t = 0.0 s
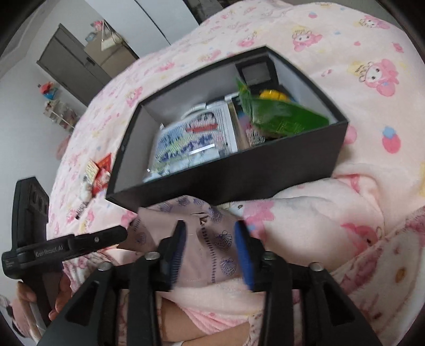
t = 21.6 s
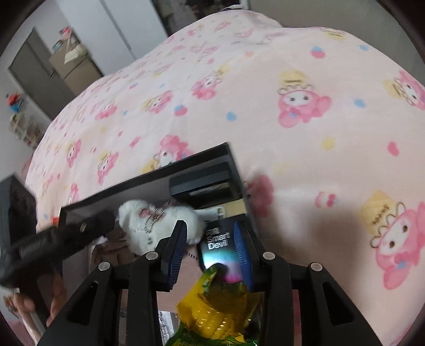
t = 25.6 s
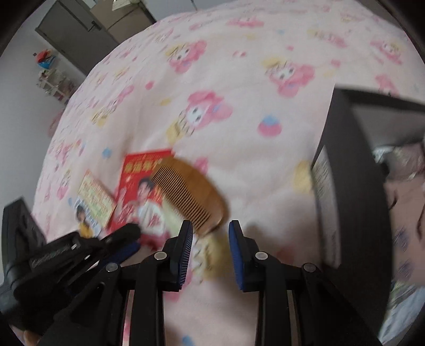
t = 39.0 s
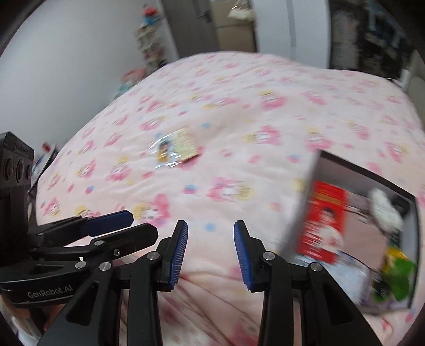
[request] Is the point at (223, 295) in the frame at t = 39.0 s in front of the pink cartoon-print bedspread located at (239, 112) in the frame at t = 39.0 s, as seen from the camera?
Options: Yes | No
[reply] Yes
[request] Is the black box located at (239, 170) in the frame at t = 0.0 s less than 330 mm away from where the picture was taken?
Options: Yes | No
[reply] Yes
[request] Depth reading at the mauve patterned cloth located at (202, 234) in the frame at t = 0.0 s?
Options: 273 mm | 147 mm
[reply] 147 mm
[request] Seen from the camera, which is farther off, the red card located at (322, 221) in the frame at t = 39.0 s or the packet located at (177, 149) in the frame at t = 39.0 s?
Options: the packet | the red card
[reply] the packet
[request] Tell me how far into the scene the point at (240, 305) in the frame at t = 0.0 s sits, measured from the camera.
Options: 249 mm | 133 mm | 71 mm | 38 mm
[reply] 133 mm
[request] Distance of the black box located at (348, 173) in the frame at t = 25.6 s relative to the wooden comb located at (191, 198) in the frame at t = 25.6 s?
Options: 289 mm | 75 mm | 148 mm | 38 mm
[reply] 148 mm
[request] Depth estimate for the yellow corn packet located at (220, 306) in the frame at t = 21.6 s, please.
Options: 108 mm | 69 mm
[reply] 108 mm
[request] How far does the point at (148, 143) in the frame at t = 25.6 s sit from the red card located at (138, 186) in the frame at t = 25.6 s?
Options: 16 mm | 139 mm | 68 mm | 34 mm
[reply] 68 mm
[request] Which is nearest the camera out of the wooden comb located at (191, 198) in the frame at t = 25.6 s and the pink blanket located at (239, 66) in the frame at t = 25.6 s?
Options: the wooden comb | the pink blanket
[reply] the wooden comb
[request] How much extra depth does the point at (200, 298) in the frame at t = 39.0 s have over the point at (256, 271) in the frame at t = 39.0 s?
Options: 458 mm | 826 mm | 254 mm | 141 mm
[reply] 141 mm
